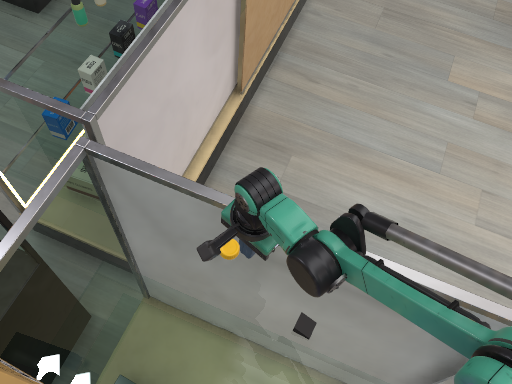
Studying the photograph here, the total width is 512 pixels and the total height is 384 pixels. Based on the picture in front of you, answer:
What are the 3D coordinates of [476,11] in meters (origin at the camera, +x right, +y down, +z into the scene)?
(1.187, -0.972, 2.589)

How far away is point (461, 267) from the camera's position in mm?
368

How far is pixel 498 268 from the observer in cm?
185.1

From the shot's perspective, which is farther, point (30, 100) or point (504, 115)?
point (504, 115)

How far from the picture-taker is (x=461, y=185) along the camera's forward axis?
202.9 centimetres

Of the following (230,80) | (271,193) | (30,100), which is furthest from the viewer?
(230,80)

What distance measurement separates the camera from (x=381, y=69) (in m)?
2.330

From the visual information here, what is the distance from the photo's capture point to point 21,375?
1.671ft

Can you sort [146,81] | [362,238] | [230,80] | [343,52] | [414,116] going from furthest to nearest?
[343,52]
[414,116]
[230,80]
[146,81]
[362,238]

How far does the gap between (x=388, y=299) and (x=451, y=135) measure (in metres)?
1.932

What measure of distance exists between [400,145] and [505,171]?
1.510 feet

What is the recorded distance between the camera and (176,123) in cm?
151.5

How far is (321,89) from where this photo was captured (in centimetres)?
224.1

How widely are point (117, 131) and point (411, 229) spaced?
1.249 m

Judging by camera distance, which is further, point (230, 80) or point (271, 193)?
point (230, 80)

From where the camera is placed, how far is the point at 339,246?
0.459 metres

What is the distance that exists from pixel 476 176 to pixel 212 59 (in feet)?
4.053

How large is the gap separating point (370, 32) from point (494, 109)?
0.712 metres

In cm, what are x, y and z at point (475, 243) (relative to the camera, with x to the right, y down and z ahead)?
(86.6, 20.3, 189.8)

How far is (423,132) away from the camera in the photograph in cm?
215.6

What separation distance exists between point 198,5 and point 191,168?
0.654 m

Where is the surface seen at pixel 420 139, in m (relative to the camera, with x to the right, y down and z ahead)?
(0.730, -0.233, 2.135)

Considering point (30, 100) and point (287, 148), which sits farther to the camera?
point (287, 148)
